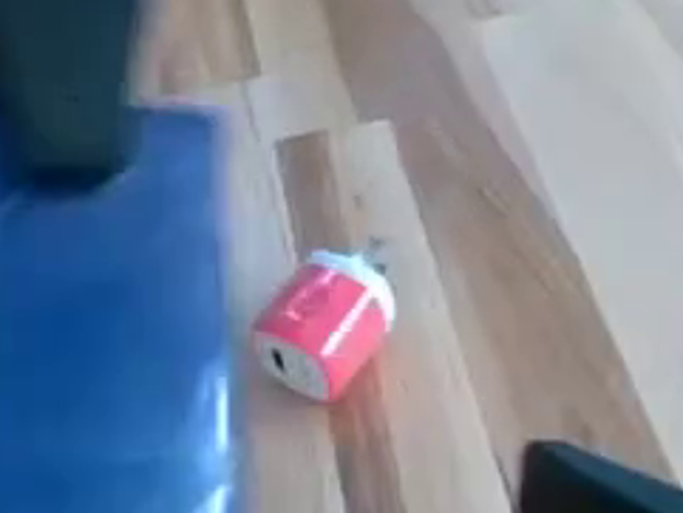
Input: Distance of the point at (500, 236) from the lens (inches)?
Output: Approx. 12.9 inches.
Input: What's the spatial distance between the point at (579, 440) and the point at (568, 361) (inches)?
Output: Approx. 1.1 inches.
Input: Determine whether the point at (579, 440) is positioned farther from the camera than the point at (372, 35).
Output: No.
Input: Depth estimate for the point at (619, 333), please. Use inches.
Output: Approx. 11.8 inches.
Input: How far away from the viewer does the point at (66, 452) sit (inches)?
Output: Approx. 3.7 inches.
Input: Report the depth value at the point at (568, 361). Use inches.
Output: Approx. 11.5 inches.
